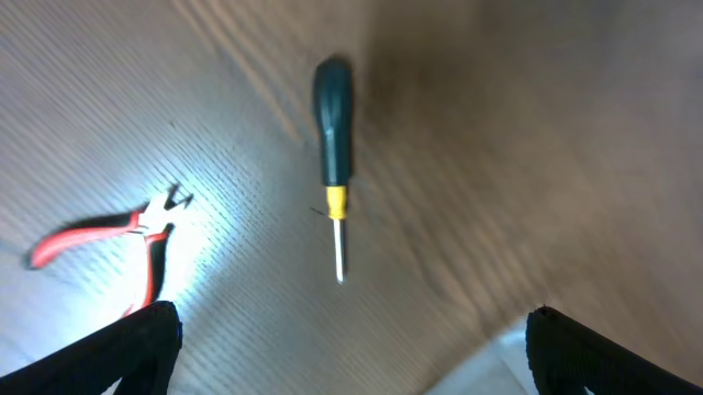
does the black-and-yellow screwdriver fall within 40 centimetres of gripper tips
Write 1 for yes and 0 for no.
1

